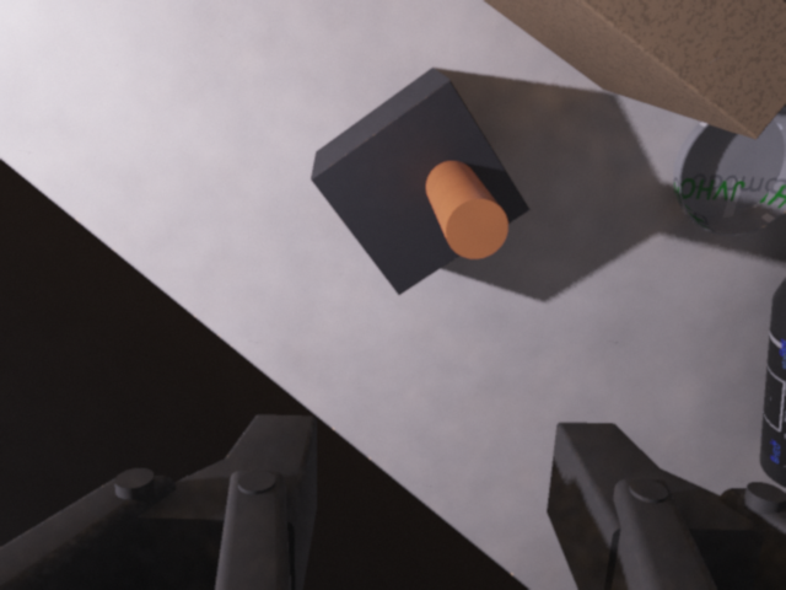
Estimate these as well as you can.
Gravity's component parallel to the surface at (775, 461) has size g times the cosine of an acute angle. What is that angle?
13°
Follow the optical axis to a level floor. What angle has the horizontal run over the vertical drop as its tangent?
24°
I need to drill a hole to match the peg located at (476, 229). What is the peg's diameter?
2.4 cm
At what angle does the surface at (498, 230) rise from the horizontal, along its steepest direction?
0°
